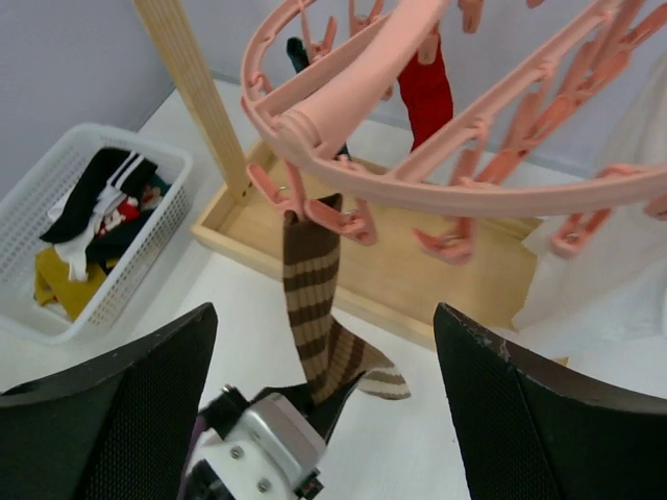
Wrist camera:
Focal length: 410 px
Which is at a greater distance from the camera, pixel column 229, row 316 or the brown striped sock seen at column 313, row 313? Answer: Pixel column 229, row 316
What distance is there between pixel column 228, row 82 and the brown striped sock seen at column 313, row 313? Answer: About 770 mm
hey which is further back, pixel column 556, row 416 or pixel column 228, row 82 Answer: Pixel column 228, row 82
